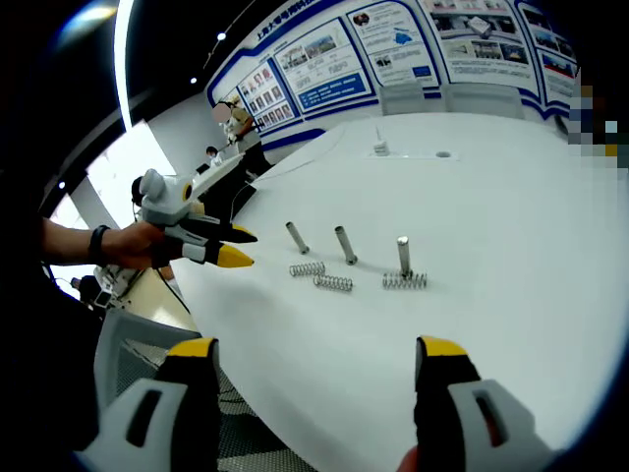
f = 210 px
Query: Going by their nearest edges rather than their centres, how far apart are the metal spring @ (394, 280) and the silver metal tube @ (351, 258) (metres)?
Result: 0.049
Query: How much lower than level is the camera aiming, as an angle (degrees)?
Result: 35
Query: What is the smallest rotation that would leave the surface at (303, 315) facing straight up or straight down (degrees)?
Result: 0
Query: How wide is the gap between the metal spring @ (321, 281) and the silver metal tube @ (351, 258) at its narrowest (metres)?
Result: 0.025
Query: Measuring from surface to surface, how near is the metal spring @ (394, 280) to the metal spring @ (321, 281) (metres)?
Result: 0.037
